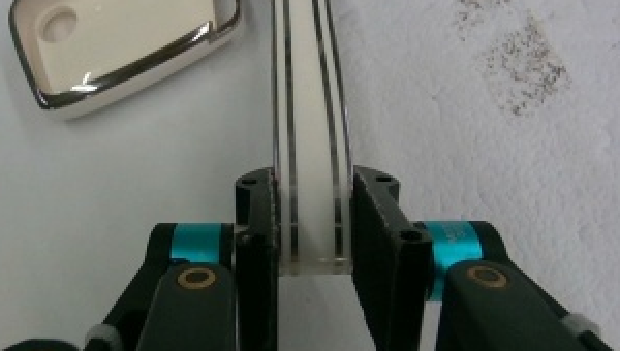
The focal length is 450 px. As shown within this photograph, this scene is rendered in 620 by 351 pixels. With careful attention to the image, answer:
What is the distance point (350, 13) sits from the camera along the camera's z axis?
14.4 centimetres

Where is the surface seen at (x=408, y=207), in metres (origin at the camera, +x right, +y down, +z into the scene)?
(0.027, 0.009, 0.129)

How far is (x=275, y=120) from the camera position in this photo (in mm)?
98

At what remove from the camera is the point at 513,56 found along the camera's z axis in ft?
0.461

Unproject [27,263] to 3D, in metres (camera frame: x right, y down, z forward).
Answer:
(-0.083, 0.026, 0.123)

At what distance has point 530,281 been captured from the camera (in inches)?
2.89

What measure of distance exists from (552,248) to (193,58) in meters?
0.115

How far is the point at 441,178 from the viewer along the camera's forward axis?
131 mm

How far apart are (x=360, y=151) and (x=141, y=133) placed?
2.60 inches

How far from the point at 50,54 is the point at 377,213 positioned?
116mm

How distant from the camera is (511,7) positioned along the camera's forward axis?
0.145 meters

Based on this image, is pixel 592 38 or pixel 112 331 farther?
pixel 592 38

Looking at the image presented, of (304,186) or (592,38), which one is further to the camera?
(592,38)

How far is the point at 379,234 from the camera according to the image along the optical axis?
0.079 m

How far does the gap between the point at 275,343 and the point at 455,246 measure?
0.116ft

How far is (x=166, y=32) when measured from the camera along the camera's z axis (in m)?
0.134

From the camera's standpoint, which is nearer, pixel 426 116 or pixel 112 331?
pixel 112 331
